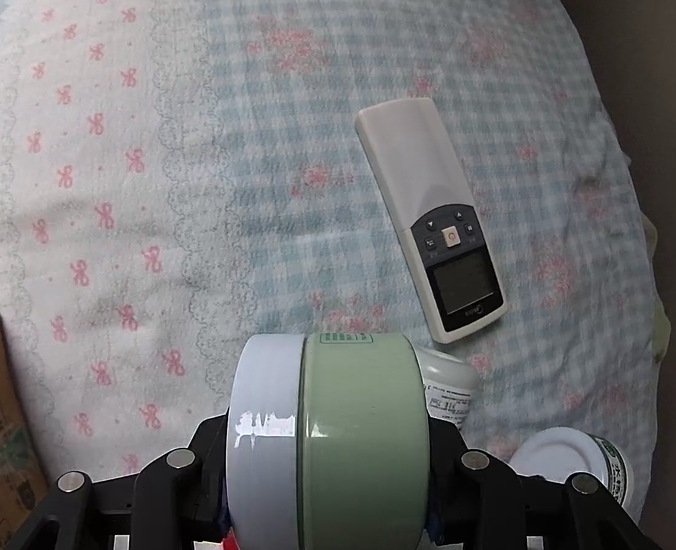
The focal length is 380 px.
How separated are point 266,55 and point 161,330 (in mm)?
186

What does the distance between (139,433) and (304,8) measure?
0.31 meters

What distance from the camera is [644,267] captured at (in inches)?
11.39

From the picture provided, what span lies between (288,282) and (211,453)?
143 millimetres

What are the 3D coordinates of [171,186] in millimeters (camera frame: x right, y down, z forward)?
(-96, -52, 201)

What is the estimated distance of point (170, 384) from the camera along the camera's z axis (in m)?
0.20

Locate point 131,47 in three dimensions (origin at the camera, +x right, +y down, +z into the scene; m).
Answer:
(-0.138, -0.156, 0.196)

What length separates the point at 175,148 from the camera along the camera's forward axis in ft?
0.67

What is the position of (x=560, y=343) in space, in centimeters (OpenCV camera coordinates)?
(17.8, 5.3, 26.2)

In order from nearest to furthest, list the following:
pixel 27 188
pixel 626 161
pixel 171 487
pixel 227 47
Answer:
1. pixel 171 487
2. pixel 27 188
3. pixel 227 47
4. pixel 626 161

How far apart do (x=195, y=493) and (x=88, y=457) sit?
0.18 meters

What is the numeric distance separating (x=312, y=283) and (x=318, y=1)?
0.21 m

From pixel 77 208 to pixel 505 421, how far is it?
1.058 ft

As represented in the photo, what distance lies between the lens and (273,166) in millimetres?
217

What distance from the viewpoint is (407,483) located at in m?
0.07

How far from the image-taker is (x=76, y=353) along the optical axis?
183mm

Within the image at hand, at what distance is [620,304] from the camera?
282mm

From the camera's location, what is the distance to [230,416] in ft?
0.25

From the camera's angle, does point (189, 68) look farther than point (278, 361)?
Yes

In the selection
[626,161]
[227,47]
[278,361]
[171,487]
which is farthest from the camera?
[626,161]

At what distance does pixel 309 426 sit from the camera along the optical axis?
74 millimetres

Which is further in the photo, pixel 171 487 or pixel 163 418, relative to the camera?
pixel 163 418
